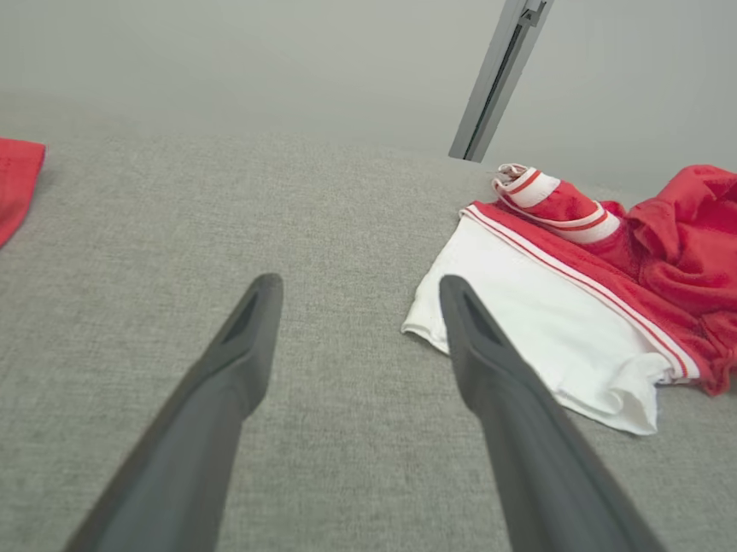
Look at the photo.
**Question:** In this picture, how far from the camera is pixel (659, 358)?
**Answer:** 8.3in, roughly.

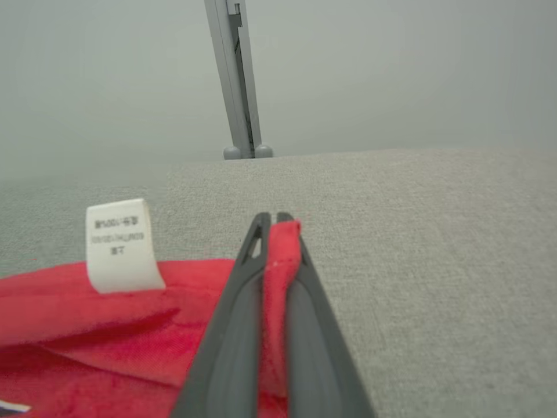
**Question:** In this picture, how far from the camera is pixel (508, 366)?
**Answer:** 5.3in, roughly.

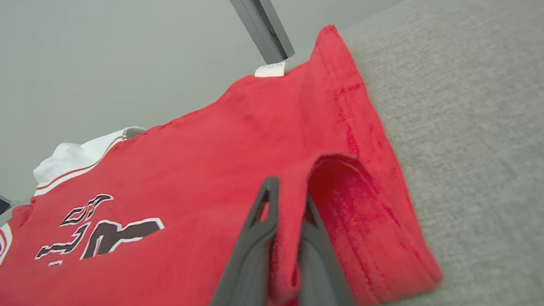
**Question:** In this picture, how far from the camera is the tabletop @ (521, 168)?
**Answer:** 3.8in, roughly.

